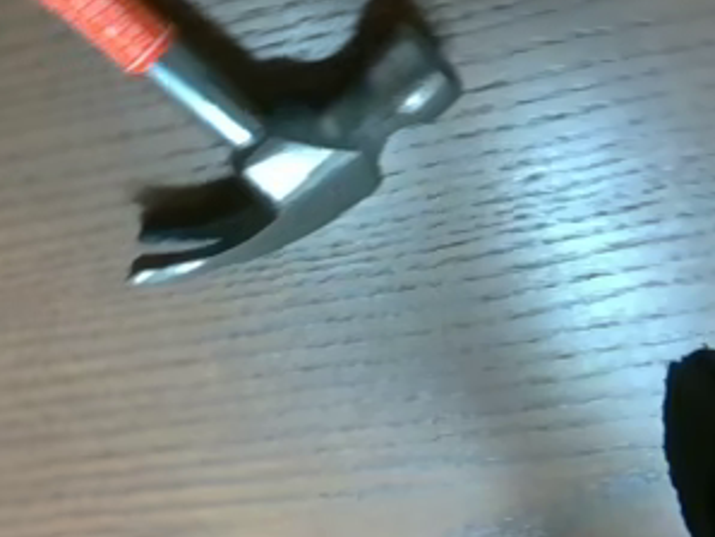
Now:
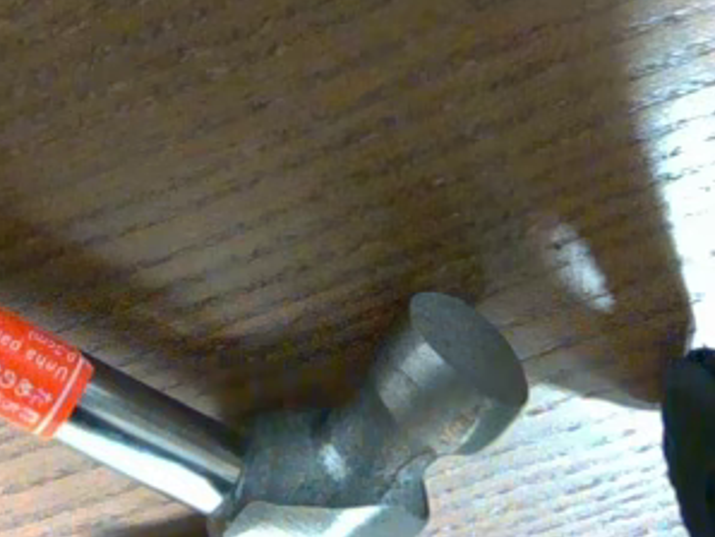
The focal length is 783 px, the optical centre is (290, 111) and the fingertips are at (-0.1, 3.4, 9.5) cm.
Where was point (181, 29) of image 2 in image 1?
out of view
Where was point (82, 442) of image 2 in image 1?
[162, 80]
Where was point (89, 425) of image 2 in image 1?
[168, 70]
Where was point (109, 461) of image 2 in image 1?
[179, 94]
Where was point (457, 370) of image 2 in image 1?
[422, 57]
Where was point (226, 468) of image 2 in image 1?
[254, 121]
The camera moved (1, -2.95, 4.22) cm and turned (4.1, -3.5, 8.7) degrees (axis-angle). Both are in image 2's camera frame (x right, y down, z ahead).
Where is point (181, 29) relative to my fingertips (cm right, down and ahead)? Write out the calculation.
In image 1: out of view, so can't triangulate
Depth ≈ 8.0 cm
Right of the camera = (x - centre x) × depth / focal length = (181 - 290) × 8.0 / 783 = -1.1 cm
Down from the camera = (y - centre y) × depth / focal length = (29 - 111) × 8.0 / 783 = -0.8 cm
From the fingertips = (right, down, depth) - fingertips = (-1.1, -0.8, 8.0) - (-0.1, 3.4, 9.5) = (-1.0, -4.2, -1.5) cm
Between the fingers? no
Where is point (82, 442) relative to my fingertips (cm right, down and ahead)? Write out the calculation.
In image 1: (162, 80)
Lens distortion: small
With the camera's turn undone = (162, 80) rotated by (-4.1, 3.5, -8.7) degrees = (212, 152)
Parallax in y = 152 - 442 = -290 px
Pixels from centre = 152 - 111 = 41 px
Depth = (focal length × move down - pixels from centre × move ahead) / parallax = (783 × (-2.95) - 41 × 4.22) / (-290) = (-2309.85 - 173.02) / (-290) = -2482.87 / (-290) = 8.6 cm
Right of the camera = (x - centre x) × depth / focal length = (82 - 290) × 8.6 / 783 = -2.3 cm
Down from the camera = (y - centre y) × depth / focal length = (442 - 111) × 8.6 / 783 = 3.6 cm
From the fingertips = (right, down, depth) - fingertips = (-2.3, 3.6, 8.6) - (-0.1, 3.4, 9.5) = (-2.2, 0.2, -0.9) cm
Between the fingers? maybe
